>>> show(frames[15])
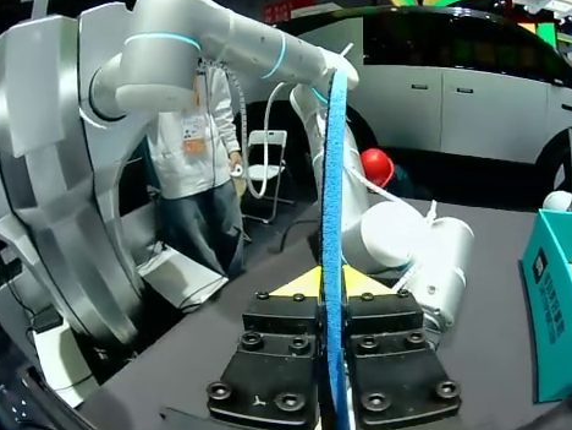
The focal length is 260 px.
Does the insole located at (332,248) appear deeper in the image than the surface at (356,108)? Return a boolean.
False

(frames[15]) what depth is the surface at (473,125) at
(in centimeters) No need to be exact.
171 centimeters.

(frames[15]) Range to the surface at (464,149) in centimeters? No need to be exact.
185 centimeters.

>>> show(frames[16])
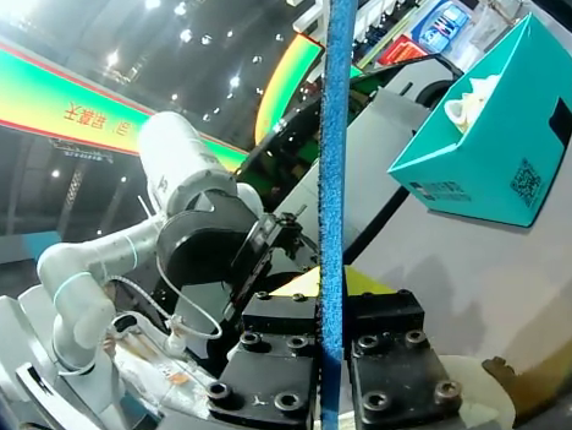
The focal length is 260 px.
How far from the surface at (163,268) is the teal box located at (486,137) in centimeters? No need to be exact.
33 centimeters.

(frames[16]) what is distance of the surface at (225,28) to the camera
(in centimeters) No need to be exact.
492 centimeters.

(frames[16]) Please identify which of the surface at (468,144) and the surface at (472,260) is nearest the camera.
The surface at (468,144).

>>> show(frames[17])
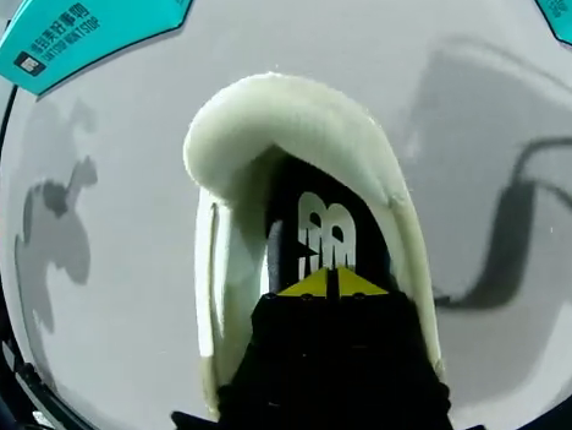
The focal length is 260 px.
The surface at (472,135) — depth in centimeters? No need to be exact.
14 centimeters.

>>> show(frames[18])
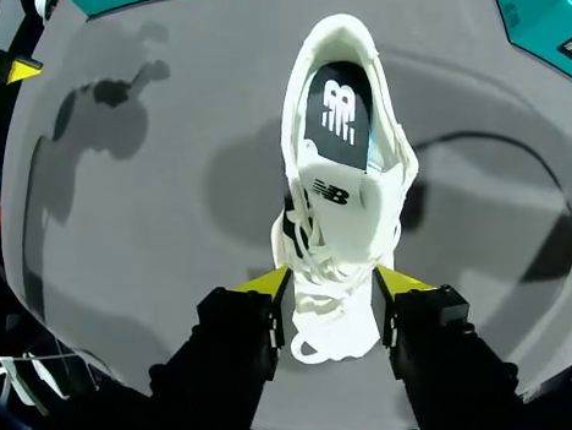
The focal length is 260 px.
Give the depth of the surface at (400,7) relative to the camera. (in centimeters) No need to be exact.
23 centimeters.

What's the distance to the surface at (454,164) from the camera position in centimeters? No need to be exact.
24 centimeters.

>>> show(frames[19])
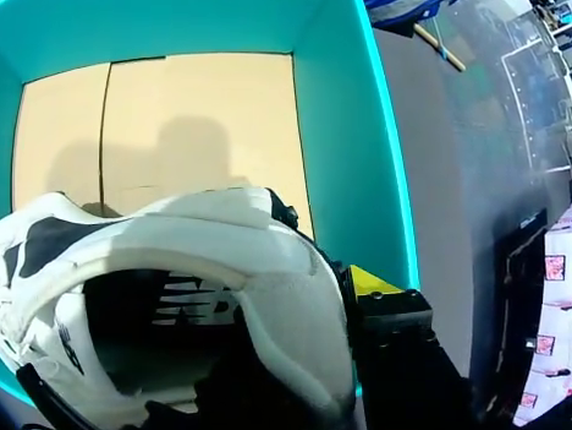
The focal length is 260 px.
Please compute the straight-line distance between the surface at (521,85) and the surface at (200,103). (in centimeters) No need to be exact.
379 centimeters.

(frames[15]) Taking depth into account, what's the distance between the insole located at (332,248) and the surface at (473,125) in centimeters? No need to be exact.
238 centimeters.

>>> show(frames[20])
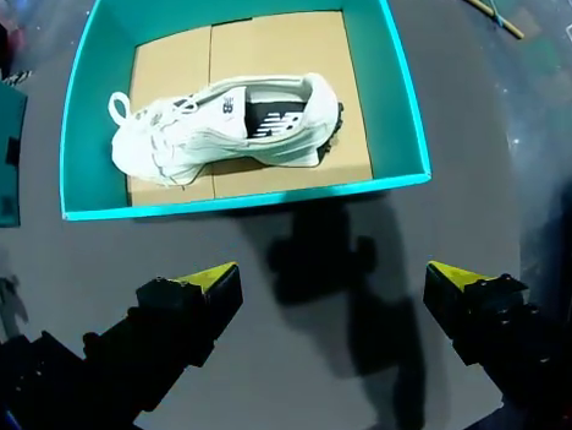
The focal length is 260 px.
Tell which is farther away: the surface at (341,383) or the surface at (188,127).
The surface at (341,383).

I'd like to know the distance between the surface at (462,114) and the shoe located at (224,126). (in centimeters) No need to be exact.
36 centimeters.

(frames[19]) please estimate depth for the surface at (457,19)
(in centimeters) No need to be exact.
157 centimeters.

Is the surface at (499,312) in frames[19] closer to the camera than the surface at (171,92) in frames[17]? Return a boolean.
False

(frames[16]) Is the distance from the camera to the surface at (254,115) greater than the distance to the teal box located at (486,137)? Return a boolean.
True

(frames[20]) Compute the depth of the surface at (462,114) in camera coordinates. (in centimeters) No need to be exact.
32 centimeters.

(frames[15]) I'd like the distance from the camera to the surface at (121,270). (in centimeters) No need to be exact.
67 centimeters.

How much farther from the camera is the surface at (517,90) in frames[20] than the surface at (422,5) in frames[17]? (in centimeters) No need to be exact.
90 centimeters.

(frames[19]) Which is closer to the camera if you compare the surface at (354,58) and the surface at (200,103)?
The surface at (354,58).

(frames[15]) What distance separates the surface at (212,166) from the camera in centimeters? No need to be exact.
111 centimeters.

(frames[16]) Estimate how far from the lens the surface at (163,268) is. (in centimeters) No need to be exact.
20 centimeters.

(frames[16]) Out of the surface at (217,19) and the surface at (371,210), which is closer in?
The surface at (371,210).

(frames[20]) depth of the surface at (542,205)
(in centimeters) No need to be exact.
107 centimeters.

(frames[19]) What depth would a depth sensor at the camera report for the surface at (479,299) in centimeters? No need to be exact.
147 centimeters.

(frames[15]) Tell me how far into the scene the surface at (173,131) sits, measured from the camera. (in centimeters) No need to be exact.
96 centimeters.

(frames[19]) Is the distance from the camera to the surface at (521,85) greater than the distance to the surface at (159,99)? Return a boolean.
True

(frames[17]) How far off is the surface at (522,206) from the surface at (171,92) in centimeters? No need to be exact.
29 centimeters.

